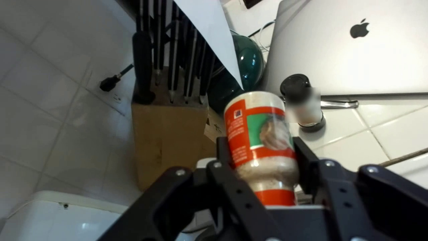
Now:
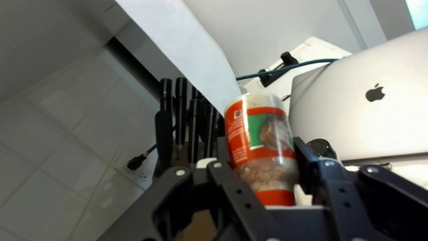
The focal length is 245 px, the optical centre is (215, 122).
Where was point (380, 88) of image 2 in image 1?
[366, 24]
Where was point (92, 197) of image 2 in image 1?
[66, 118]
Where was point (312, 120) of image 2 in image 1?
[293, 52]
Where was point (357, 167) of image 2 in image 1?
[328, 102]
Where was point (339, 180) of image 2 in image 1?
on the gripper
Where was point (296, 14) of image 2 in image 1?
out of view
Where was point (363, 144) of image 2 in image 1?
[338, 80]
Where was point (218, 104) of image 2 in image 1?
[204, 31]
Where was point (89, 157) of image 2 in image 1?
[57, 75]
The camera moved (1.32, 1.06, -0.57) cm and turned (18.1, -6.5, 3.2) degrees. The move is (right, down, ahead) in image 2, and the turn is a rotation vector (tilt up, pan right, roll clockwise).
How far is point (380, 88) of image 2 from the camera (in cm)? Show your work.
Same point in image 1: (366, 24)
Lens distortion: small
Corrected for the turn = (366, 24) rotated by (-18.1, 6.5, -3.2) degrees = (389, 93)
Shift in x = 389 - 380 = 9 px, too small to triangulate
Depth ≈ 44.5 cm
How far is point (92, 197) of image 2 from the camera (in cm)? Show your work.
Same point in image 1: (66, 118)
Lens distortion: small
Corrected for the turn = (66, 118) rotated by (-18.1, 6.5, -3.2) degrees = (98, 203)
Shift in x = 98 - 92 = 6 px, too small to triangulate
Depth ≈ 50.6 cm
